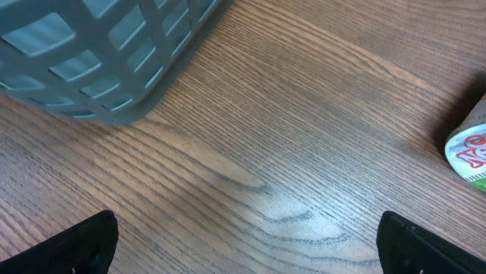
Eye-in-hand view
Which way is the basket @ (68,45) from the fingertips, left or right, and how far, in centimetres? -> left by 7.2 cm
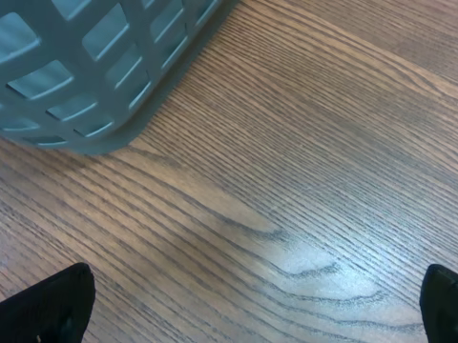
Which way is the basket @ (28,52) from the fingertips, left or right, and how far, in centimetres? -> left by 7.3 cm
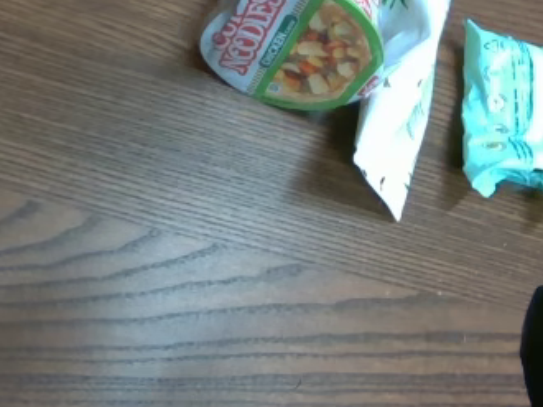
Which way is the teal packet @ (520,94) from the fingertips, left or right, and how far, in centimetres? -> right by 17.4 cm
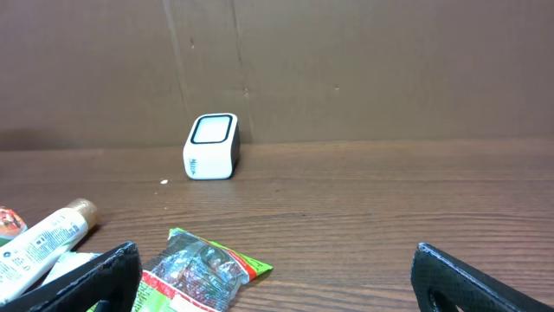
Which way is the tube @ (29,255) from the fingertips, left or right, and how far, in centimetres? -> left by 28.8 cm
